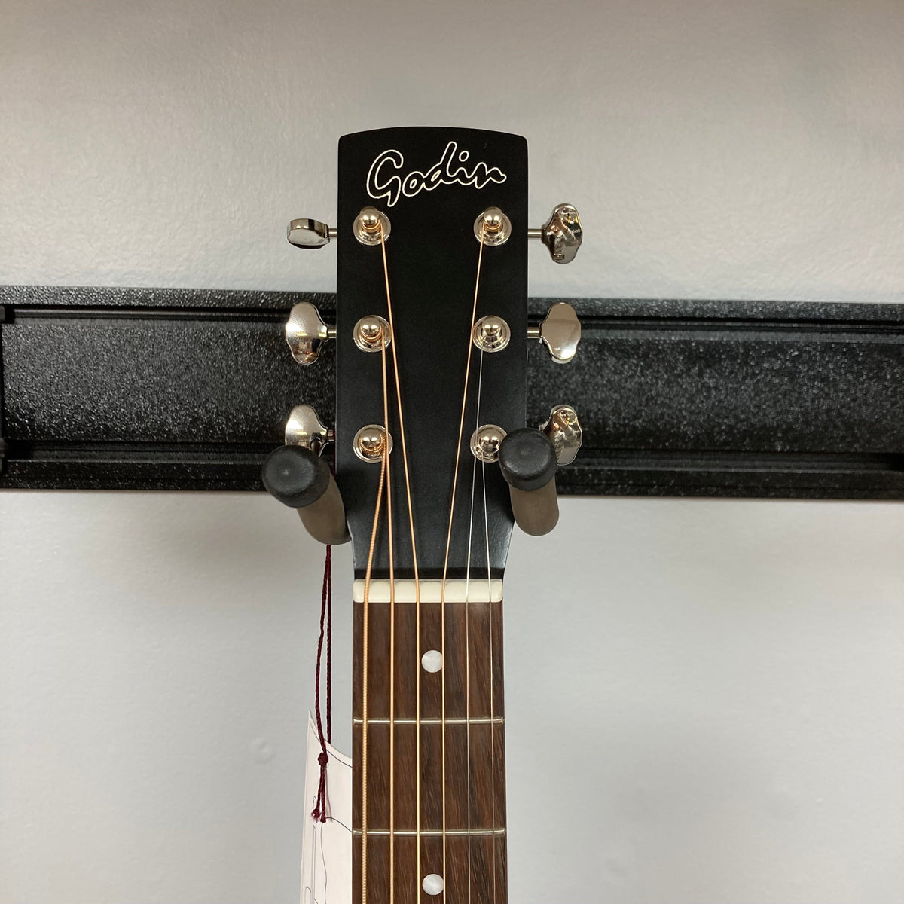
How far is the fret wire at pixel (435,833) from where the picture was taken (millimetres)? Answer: 312 millimetres
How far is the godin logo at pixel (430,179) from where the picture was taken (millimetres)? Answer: 320 millimetres
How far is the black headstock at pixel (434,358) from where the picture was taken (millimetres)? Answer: 320 millimetres
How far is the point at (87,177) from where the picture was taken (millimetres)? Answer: 409 millimetres
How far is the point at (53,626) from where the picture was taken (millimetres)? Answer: 405 millimetres
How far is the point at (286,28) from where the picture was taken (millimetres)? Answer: 412 millimetres
